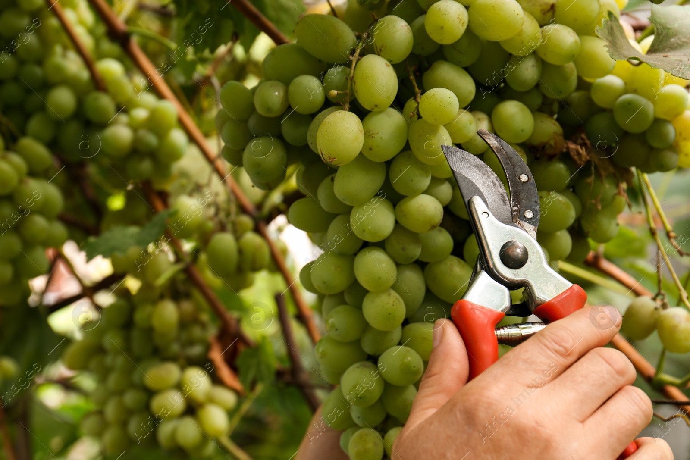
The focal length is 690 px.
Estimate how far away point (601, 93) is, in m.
0.358
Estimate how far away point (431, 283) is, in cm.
34.6
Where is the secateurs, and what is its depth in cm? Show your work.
Position in the image: (503, 256)
Edges: (491, 134), (512, 342)
Size in the image = √((512 - 491)² + (342 - 134)²) = 209 px
Real size ≈ 9.5 cm
Distance = focal length · real size / size in the image = 690 · 9.5 / 209 = 31.4 cm
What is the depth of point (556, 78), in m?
0.350
